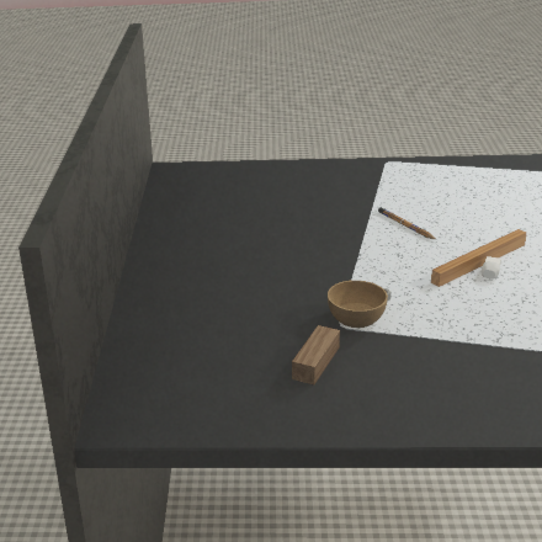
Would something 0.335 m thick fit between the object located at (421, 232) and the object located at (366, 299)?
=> nope
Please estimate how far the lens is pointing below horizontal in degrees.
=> 30
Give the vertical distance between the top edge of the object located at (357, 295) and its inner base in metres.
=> 0.029
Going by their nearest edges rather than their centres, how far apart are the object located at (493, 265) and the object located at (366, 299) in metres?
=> 0.166
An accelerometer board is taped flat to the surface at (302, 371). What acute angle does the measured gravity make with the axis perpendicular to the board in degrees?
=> 89
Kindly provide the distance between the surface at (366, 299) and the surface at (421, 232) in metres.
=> 0.222
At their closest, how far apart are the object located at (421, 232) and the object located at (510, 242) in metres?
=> 0.072
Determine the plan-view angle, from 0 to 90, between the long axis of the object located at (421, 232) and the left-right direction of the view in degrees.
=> 55
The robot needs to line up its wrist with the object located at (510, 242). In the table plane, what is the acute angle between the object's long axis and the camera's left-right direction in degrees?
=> 39
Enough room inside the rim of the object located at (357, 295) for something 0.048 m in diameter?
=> yep
